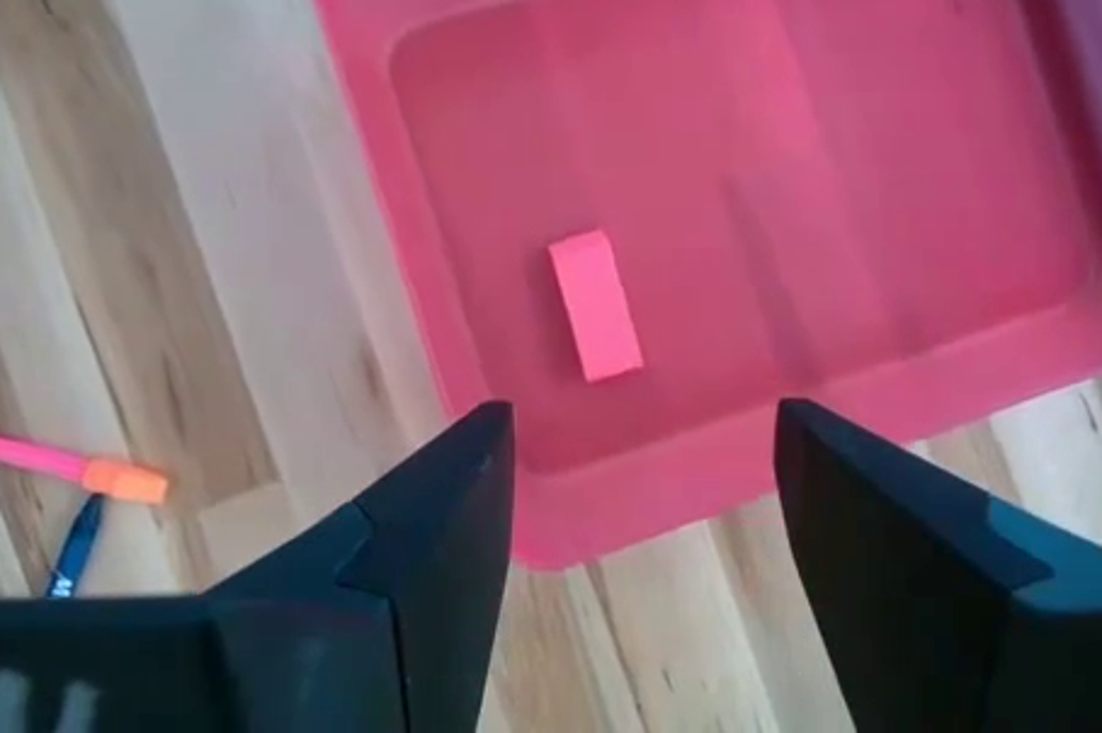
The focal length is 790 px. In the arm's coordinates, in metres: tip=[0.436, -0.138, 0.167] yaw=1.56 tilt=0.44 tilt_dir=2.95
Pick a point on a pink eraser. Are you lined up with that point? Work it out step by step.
Pink eraser: at (583, 256)
Where the gripper would land: (573, 384)
Offset right in the picture: about 0.003 m
Offset up in the picture: about 0.045 m
Picture right, in the arm's axes = (cos(yaw), sin(yaw)) = (cos(1.56), sin(1.56)) = (0.011, 1.000)
Picture up, in the arm's axes = (-sin(yaw), cos(yaw)) = (-1.000, 0.011)
Move = offset right * picture right + offset up * picture up = 0.003 * (0.011, 1.000) + 0.045 * (-1.000, 0.011) = (-0.045, 0.003) m
Target = tip + move = (0.436, -0.138) + (-0.045, 0.003) = (0.391, -0.135) m
Length of the move = sqrt((-0.045)^2 + 0.003^2) = 0.045 m
Lined up (within 0.02 m)? 0.045 >= 0.02, so no
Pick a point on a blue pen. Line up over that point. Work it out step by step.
Blue pen: at (88, 523)
Where the gripper would land: (573, 384)
Offset right in the picture: about -0.163 m
Offset up in the picture: about -0.046 m
Picture right, in the arm's axes = (cos(yaw), sin(yaw)) = (cos(1.56), sin(1.56)) = (0.011, 1.000)
Picture up, in the arm's axes = (-sin(yaw), cos(yaw)) = (-1.000, 0.011)
Move = offset right * picture right + offset up * picture up = -0.163 * (0.011, 1.000) + (-0.046) * (-1.000, 0.011) = (0.044, -0.164) m
Target = tip + move = (0.436, -0.138) + (0.044, -0.164) = (0.480, -0.302) m
Length of the move = sqrt(0.044^2 + (-0.164)^2) = 0.170 m
Lined up before the move (within 0.02 m)? 0.170 >= 0.02, so no
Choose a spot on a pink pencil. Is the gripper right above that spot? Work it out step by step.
Pink pencil: at (120, 479)
Where the gripper would land: (573, 384)
Offset right in the picture: about -0.152 m
Offset up in the picture: about -0.031 m
Picture right, in the arm's axes = (cos(yaw), sin(yaw)) = (cos(1.56), sin(1.56)) = (0.011, 1.000)
Picture up, in the arm's axes = (-sin(yaw), cos(yaw)) = (-1.000, 0.011)
Move = offset right * picture right + offset up * picture up = -0.152 * (0.011, 1.000) + (-0.031) * (-1.000, 0.011) = (0.029, -0.152) m
Target = tip + move = (0.436, -0.138) + (0.029, -0.152) = (0.465, -0.290) m
Length of the move = sqrt(0.029^2 + (-0.152)^2) = 0.155 m
Lined up (within 0.02 m)? 0.155 >= 0.02, so no
